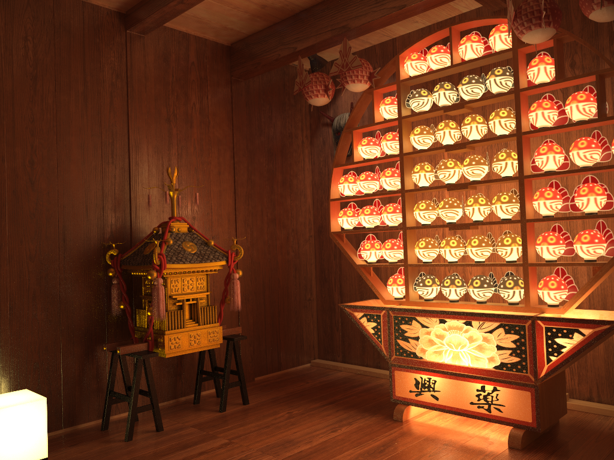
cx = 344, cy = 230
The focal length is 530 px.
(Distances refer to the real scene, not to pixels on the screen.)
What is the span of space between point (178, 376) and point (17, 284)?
117cm

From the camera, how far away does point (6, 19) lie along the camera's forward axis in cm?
288

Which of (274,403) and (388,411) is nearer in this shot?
(388,411)

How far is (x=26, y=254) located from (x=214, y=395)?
150cm

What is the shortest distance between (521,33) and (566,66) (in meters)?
0.89

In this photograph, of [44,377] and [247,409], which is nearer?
[44,377]

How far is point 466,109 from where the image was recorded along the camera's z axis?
2908mm

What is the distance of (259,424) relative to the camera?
9.76 ft

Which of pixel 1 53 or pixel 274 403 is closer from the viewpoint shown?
pixel 1 53

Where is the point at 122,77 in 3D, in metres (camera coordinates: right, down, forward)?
(-1.40, -0.96, 3.35)

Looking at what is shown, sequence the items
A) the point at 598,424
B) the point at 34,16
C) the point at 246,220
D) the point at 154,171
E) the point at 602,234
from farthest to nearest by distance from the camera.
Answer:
the point at 246,220, the point at 154,171, the point at 34,16, the point at 598,424, the point at 602,234

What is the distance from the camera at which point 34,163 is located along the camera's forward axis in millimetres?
2945

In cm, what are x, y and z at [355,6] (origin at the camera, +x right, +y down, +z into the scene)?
(7, -133, 315)

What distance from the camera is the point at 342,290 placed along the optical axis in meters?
4.33

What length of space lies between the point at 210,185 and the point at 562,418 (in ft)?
8.82

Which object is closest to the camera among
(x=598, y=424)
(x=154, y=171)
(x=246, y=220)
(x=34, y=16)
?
(x=598, y=424)

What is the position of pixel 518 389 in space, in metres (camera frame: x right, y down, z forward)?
(0.84, 0.77, 2.56)

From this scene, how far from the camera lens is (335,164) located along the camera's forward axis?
11.6ft

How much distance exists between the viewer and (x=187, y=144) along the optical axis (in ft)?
12.0

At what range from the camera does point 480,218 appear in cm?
287

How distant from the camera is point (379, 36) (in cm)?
394

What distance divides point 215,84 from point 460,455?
9.63 ft

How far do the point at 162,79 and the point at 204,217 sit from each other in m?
0.96
